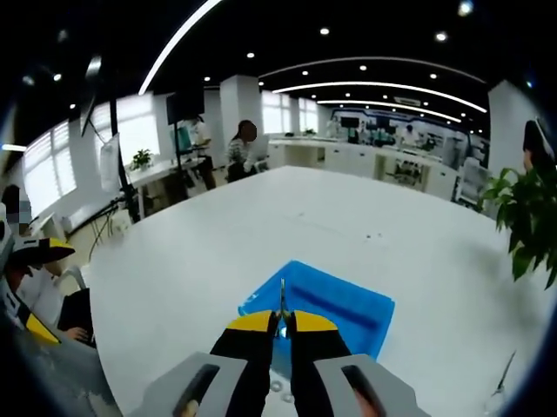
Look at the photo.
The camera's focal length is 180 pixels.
Prompt: How far off is the spot at pixel (205, 245) from whoever took this picture in cm?
Response: 41.2 cm

Prompt: Is the spot at pixel (369, 241) at a shallower depth than the spot at pixel (145, 111)?
Response: yes

Prompt: From the camera, how far is the spot at pixel (372, 193) in cm?
Response: 68.2 cm

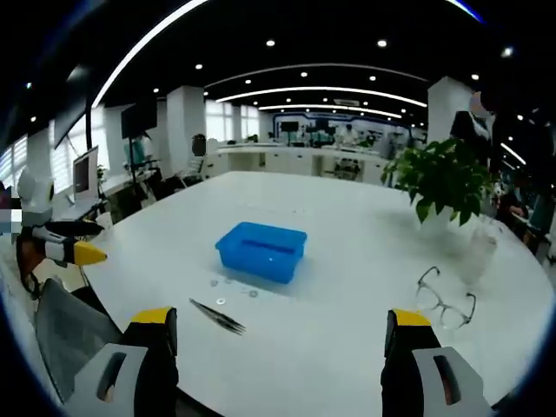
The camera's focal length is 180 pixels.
Prompt: How far off is the spot at pixel (198, 114) from whoever took this picture in cm?
Response: 353.8 cm

Prompt: Is the spot at pixel (154, 217) at a shallower depth than the tweezers seen at (219, 316)?
Response: no

Prompt: From the camera, how far is the spot at pixel (172, 95) in cm?
Response: 286.8 cm

